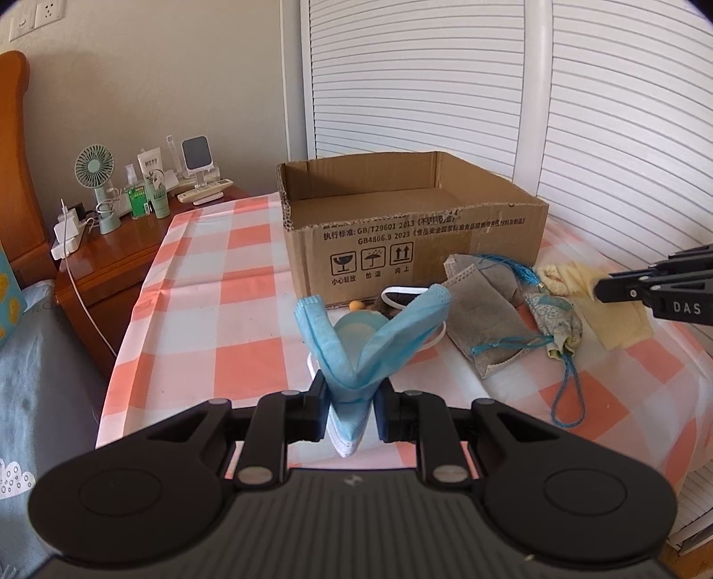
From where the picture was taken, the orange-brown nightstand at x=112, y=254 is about 510 mm away.
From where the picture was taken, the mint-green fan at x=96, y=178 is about 542 mm away.
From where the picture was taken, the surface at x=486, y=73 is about 475 mm away.
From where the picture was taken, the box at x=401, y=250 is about 261 mm away.
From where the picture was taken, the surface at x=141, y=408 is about 194 mm away.
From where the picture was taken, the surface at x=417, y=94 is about 623 mm away.
